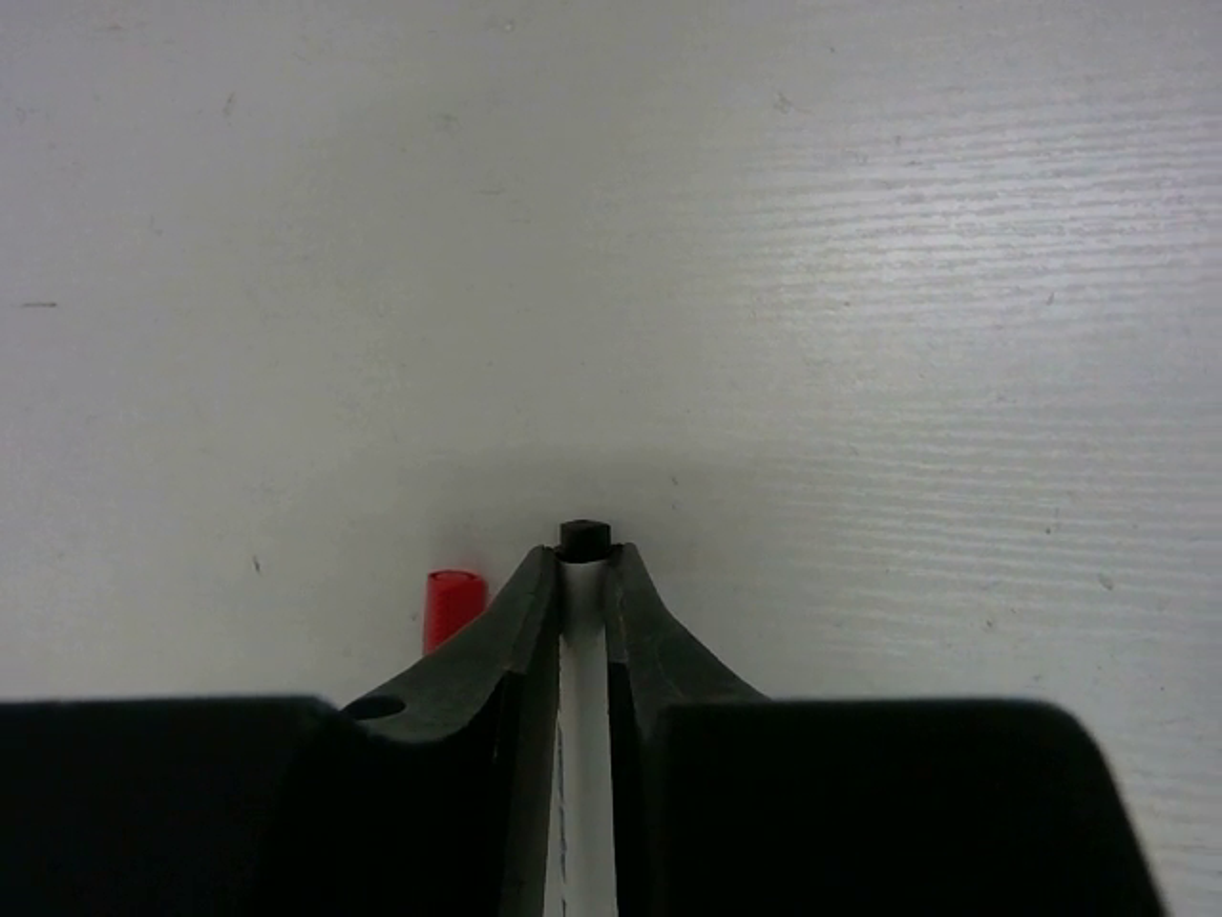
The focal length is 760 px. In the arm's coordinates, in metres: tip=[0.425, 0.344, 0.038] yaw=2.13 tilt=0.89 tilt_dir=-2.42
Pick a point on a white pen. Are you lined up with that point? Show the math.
White pen: pixel (581, 763)
Spot straight below the gripper: (588, 561)
Offset right in the picture ≈ -0.003 m
Offset up in the picture ≈ -0.043 m
Picture right, in the arm's axes = (cos(yaw), sin(yaw)) = (cos(2.13), sin(2.13)) = (-0.531, 0.848)
Picture up, in the arm's axes = (-sin(yaw), cos(yaw)) = (-0.848, -0.531)
Move = offset right × picture right + offset up × picture up = -0.003 × (-0.531, 0.848) + (-0.043) × (-0.848, -0.531) = (0.038, 0.020) m
Goal = tip + move = (0.425, 0.344) + (0.038, 0.020) = (0.463, 0.364) m
Length of the move = √(0.038² + 0.020²) = 0.043 m
Lined up (within 0.02 m)? 0.043 ≥ 0.02, so no
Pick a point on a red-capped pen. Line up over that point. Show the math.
Red-capped pen: pixel (453, 604)
Spot straight below the gripper: (588, 561)
Offset right in the picture ≈ -0.028 m
Offset up in the picture ≈ -0.009 m
Picture right, in the arm's axes = (cos(yaw), sin(yaw)) = (cos(2.13), sin(2.13)) = (-0.531, 0.848)
Picture up, in the arm's axes = (-sin(yaw), cos(yaw)) = (-0.848, -0.531)
Move = offset right × picture right + offset up × picture up = -0.028 × (-0.531, 0.848) + (-0.009) × (-0.848, -0.531) = (0.022, -0.019) m
Goal = tip + move = (0.425, 0.344) + (0.022, -0.019) = (0.447, 0.325) m
Length of the move = √(0.022² + (-0.019)²) = 0.029 m
Lined up already (within 0.02 m)? 0.029 ≥ 0.02, so no
